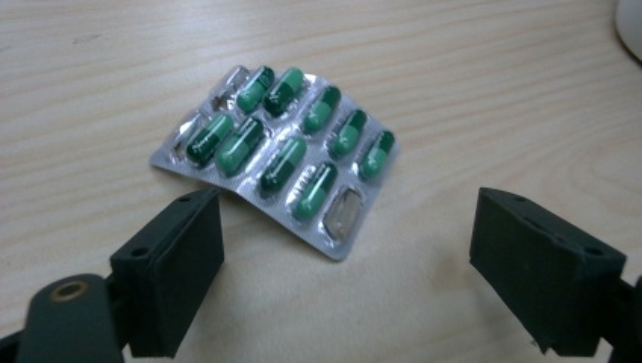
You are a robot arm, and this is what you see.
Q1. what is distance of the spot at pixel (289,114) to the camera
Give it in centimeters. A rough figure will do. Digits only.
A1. 12

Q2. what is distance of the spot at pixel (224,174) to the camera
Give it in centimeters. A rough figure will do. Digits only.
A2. 10

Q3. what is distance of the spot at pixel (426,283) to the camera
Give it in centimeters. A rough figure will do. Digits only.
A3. 11

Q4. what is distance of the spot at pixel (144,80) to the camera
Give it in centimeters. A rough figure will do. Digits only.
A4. 14

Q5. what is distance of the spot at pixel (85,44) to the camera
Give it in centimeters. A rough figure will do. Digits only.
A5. 15

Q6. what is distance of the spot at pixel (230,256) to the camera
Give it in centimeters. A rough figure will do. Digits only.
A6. 10

